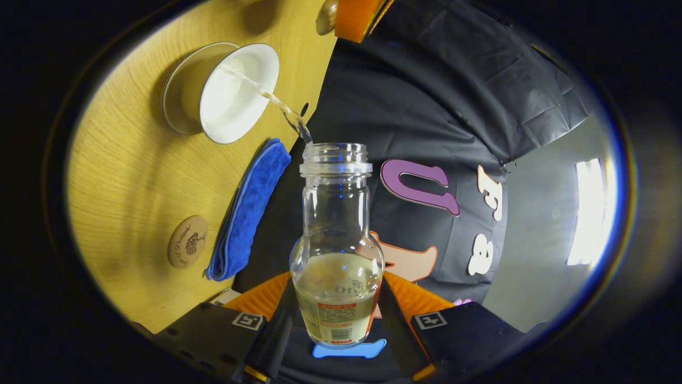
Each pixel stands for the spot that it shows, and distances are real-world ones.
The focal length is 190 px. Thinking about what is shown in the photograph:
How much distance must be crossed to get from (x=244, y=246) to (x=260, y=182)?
0.193 m

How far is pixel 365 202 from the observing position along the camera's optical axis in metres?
0.103

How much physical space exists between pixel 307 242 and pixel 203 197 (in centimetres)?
23.5

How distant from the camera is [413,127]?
2.472 ft

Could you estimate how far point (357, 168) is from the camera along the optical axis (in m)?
0.092

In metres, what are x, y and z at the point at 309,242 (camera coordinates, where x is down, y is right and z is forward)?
(0.034, -0.019, 0.103)

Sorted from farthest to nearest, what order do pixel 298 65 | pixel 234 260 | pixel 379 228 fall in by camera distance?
pixel 379 228, pixel 234 260, pixel 298 65

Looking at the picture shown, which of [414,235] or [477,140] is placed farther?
[477,140]

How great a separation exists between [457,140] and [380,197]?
0.621 metres

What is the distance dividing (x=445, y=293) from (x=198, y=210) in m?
0.941

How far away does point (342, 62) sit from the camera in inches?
26.29

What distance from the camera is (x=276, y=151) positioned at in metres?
0.404

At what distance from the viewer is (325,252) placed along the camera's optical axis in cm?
9.8

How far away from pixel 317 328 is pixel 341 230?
3.79 inches

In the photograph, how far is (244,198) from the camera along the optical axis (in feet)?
1.143

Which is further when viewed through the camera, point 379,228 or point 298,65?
point 379,228

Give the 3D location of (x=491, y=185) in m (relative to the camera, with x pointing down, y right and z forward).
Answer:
(-0.041, 0.854, 0.759)

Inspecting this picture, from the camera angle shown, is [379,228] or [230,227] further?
[379,228]

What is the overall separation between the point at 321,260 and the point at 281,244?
0.460 metres

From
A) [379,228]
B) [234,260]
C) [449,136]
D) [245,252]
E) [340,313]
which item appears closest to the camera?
[340,313]

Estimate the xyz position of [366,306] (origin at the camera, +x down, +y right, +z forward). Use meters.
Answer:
(0.086, 0.016, 0.096)

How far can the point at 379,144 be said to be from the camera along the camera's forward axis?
2.337ft

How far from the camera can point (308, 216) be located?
4.06 inches
